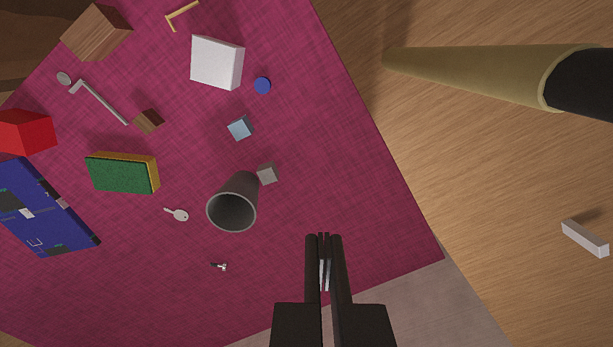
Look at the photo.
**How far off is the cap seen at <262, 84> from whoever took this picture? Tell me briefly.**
The range from the camera to the cap seen at <262, 84> is 32.9 centimeters.

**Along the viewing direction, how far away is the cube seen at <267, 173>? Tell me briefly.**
The cube seen at <267, 173> is at a depth of 37.9 centimeters.

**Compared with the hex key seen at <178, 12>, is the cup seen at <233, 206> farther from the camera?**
Yes

